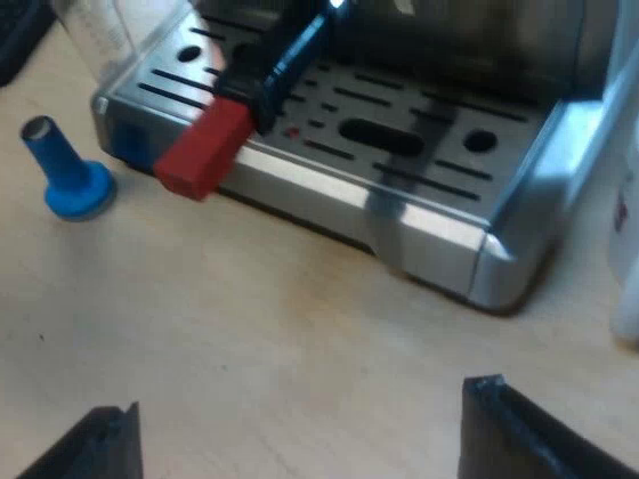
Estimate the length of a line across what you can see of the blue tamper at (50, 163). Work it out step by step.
True size ≈ 7.5 cm
Endpoints: (20, 136), (102, 210)
Apparent size = √((102 − 20)² + (210 − 136)²) = 110 px
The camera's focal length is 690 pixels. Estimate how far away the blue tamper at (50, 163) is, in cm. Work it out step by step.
Distance = focal length × true size ÷ apparent size = 690 × 7.5 ÷ 110 = 47.0 cm
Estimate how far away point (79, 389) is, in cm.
43.5
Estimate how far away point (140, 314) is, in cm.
45.7
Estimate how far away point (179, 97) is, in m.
0.482
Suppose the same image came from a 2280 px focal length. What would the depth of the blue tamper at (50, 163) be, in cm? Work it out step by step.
Distance = focal length × true size ÷ apparent size = 2280 × 7.5 ÷ 110 = 155.5 cm
